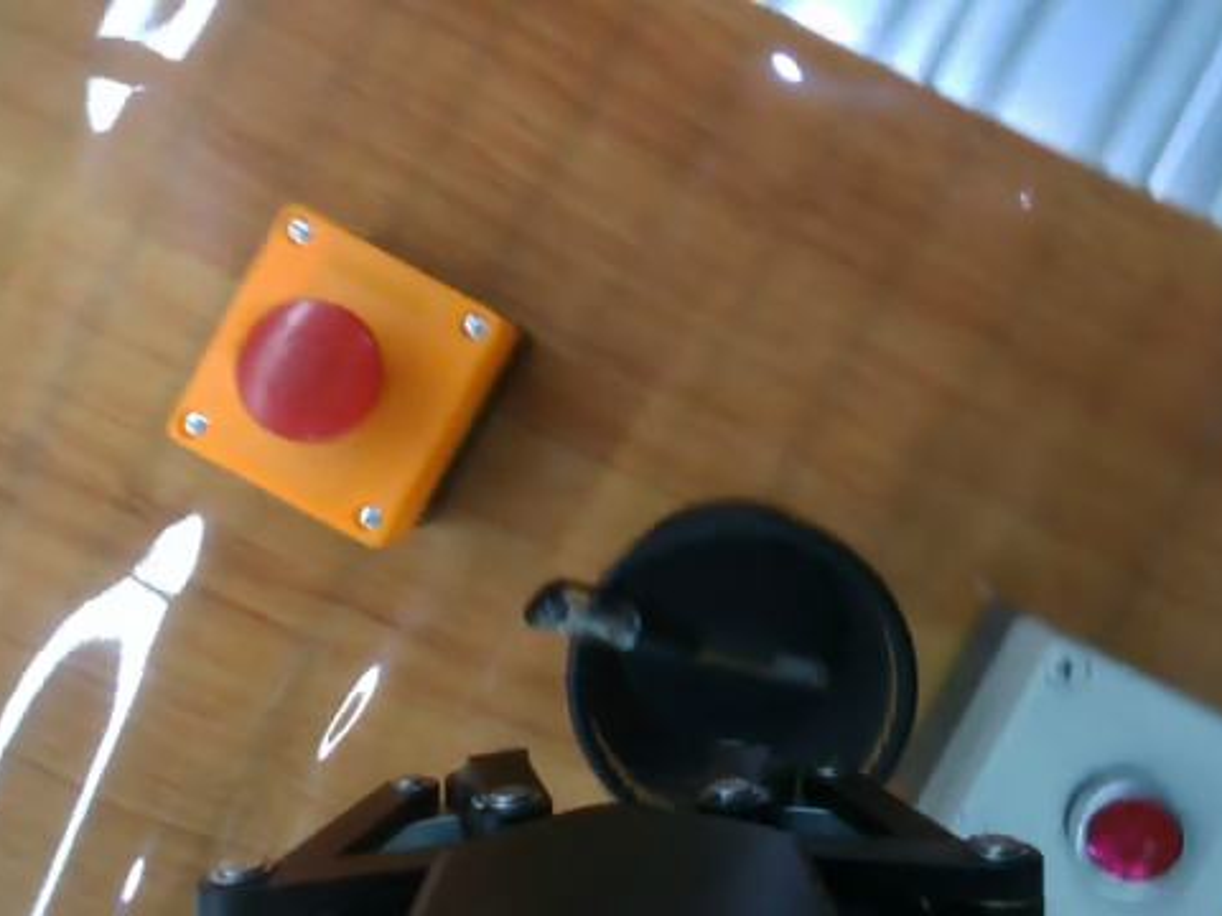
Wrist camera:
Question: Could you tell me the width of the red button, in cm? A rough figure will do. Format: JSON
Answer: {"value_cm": 4}

